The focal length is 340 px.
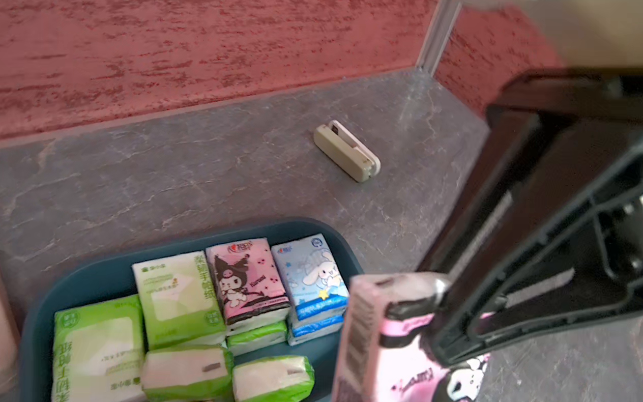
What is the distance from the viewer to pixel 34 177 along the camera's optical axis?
0.406 metres

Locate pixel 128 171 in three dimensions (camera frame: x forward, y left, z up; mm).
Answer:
(434, 220, 29)

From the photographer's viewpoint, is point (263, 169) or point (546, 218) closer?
point (546, 218)

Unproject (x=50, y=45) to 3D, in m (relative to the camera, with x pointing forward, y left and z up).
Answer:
(0.434, 0.291, 0.155)

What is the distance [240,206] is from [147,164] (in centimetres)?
12.0

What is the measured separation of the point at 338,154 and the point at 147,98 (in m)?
0.275

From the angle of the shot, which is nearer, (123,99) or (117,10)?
(117,10)

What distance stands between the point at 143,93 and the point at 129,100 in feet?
0.066

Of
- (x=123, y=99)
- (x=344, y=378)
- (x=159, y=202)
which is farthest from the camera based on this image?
(x=123, y=99)

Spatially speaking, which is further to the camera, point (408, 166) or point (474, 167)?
point (408, 166)

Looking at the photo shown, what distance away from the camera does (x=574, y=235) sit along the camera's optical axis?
10.3cm

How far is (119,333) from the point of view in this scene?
25.4cm

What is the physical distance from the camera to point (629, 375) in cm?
36.1

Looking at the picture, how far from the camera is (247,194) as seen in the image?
1.458ft

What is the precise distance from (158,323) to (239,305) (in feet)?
0.187

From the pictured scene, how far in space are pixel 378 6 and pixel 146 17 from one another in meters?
0.391

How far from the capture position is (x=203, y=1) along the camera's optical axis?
491 millimetres

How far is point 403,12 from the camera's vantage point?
2.317ft

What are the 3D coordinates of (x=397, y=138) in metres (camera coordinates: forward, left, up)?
(0.588, -0.132, 0.098)

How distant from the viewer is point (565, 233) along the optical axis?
3.54 inches

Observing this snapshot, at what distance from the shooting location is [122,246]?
0.369m

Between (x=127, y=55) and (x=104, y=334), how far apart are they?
1.160 feet

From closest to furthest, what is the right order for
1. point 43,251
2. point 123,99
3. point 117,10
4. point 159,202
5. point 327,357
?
point 327,357 → point 43,251 → point 159,202 → point 117,10 → point 123,99
